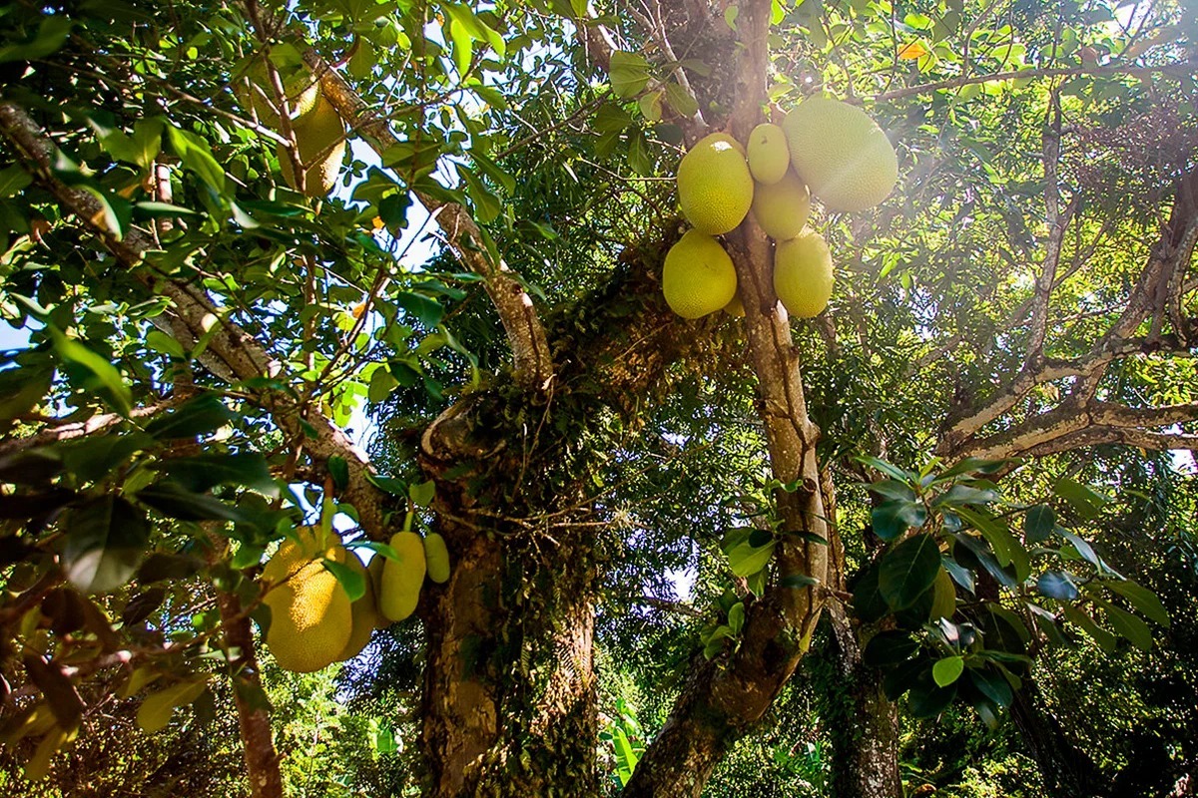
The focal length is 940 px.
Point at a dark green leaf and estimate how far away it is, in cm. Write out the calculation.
Location: (103, 545)
Edges: (80, 590), (126, 502)
Size in the image = √((126 - 80)² + (590 - 502)²) = 99 px
Real size ≈ 11.8 cm
Distance = focal length × real size / size in the image = 940 × 11.8 / 99 = 112.0 cm
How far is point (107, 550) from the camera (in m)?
1.110
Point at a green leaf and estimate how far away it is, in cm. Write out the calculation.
Location: (222, 472)
Edges: (158, 467), (274, 478)
Size in the image = √((274 - 158)² + (478 - 467)²) = 117 px
Real size ≈ 14.7 cm
Distance = focal length × real size / size in the image = 940 × 14.7 / 117 = 118.1 cm
